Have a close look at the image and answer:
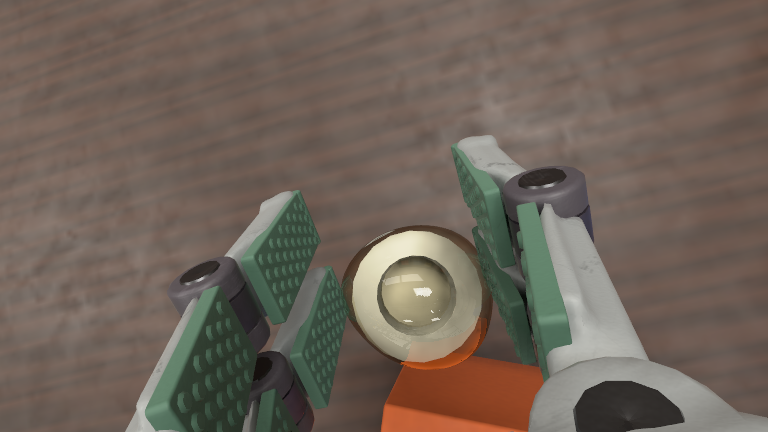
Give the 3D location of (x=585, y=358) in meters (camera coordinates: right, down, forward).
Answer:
(0.024, 0.017, 0.049)

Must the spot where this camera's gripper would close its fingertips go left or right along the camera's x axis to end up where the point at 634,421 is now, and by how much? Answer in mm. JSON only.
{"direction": "right", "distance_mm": 17}

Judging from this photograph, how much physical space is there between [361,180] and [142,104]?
10.58 inches

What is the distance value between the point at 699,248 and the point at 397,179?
0.27m

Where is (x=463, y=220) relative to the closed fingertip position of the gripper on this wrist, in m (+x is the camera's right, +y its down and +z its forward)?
(0.071, -0.009, 0.263)

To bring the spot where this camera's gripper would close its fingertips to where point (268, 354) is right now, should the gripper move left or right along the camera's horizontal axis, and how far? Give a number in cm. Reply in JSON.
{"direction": "left", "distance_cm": 3.4}

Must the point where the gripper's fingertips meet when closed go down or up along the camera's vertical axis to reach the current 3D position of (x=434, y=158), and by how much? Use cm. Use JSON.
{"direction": "up", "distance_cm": 6.9}

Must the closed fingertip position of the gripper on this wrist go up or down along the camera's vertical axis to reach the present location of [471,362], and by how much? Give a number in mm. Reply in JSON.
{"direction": "down", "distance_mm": 111}

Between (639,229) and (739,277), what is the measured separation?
0.09 metres

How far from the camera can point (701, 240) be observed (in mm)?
356

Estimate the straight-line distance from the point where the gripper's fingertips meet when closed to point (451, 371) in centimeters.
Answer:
21.9

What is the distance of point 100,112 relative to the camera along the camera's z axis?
0.47 meters

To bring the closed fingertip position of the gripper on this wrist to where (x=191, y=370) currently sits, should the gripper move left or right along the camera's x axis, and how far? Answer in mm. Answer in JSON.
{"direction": "left", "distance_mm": 34}

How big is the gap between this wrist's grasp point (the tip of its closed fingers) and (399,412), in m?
0.14

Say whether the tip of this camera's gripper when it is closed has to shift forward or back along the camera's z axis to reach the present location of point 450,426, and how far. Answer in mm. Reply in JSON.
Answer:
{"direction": "forward", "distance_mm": 96}

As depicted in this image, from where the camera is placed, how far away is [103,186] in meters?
0.46

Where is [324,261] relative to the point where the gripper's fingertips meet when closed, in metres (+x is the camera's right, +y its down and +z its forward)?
(-0.062, 0.032, 0.283)

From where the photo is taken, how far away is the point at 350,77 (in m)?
0.43

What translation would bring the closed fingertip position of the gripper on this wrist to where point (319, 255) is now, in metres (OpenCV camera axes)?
(-0.068, 0.026, 0.284)

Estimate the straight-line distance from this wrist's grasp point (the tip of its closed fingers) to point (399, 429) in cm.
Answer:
14.5
